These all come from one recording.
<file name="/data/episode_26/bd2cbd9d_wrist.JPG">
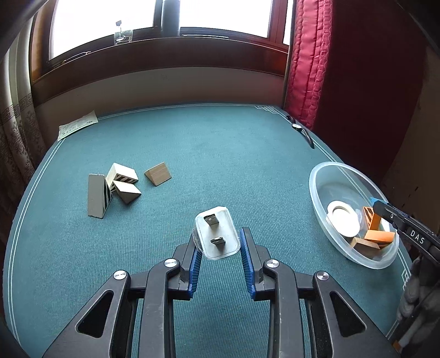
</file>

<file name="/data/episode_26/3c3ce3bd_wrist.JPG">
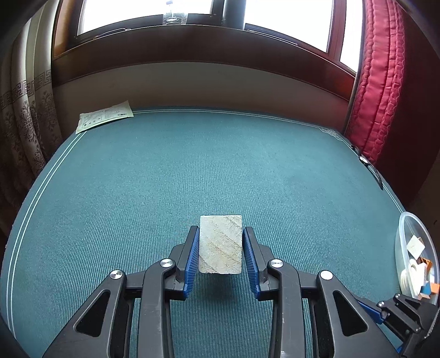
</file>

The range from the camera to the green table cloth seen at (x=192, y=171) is 22.1 centimetres.
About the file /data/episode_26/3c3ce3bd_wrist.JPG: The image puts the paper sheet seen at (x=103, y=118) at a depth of 30.1 centimetres.
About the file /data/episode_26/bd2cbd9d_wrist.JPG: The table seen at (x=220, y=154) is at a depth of 31.2 centimetres.
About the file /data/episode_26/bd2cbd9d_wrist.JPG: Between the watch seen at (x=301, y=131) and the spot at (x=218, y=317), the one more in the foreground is the spot at (x=218, y=317).
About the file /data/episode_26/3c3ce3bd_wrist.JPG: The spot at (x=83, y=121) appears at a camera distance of 29.1 centimetres.
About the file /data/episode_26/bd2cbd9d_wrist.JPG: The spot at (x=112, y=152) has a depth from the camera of 28.8 centimetres.
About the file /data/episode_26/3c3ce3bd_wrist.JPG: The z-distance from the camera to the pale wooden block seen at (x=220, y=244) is 10.9 centimetres.
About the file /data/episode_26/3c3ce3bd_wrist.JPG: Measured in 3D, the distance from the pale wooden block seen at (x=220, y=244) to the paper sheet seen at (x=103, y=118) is 38.4 centimetres.
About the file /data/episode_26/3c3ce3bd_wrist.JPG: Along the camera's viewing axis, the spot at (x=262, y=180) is 22.5 centimetres out.
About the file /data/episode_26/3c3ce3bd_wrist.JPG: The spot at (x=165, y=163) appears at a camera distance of 22.5 centimetres.
